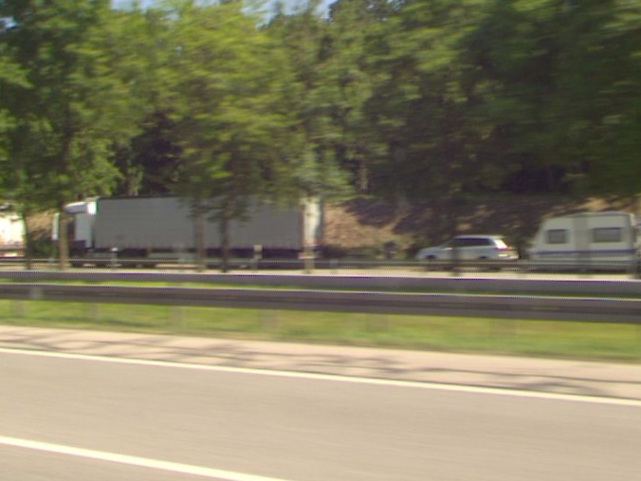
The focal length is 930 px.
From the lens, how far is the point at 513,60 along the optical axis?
22209 mm

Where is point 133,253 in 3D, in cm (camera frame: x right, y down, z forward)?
(-1057, 74, 5260)

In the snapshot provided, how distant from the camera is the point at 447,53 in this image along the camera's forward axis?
949 inches

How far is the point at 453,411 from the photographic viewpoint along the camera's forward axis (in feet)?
26.7

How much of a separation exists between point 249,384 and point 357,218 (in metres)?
53.4

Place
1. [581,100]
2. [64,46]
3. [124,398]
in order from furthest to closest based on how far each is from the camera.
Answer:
[64,46], [581,100], [124,398]

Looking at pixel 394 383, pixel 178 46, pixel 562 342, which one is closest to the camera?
pixel 394 383

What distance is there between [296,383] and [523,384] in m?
2.37

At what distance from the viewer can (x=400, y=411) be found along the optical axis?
26.8 feet

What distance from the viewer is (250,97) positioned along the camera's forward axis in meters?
34.3

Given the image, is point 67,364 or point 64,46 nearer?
point 67,364

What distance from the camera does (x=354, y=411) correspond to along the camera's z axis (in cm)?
815

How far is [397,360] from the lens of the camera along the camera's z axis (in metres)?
11.7

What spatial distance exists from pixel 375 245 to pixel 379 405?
5098cm

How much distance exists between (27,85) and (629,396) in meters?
27.0

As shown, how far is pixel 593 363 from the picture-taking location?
11317mm

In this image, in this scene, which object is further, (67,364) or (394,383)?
(67,364)

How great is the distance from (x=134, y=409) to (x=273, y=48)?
92.4ft

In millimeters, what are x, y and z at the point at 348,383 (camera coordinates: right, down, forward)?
(295, 1450, 9819)

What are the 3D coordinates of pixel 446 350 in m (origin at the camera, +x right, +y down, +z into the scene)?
(1.69, 1.43, 12.58)

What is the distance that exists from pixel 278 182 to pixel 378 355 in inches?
1014

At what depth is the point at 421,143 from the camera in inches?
1056
